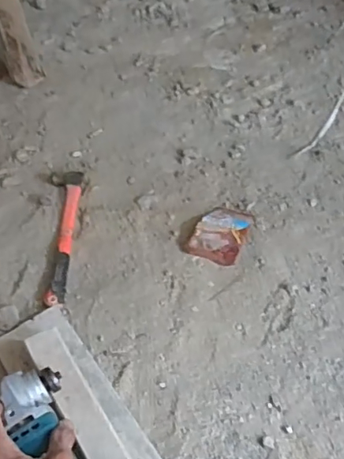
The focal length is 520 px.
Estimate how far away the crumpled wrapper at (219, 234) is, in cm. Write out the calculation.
Edge pixels: (232, 210), (210, 261)
Actual size: about 8.4 cm
Size in the image = sqrt((232 - 210)^2 + (261 - 210)^2) = 56 px
Depth = focal length * actual size / size in the image = 520 * 8.4 / 56 = 78.0 cm
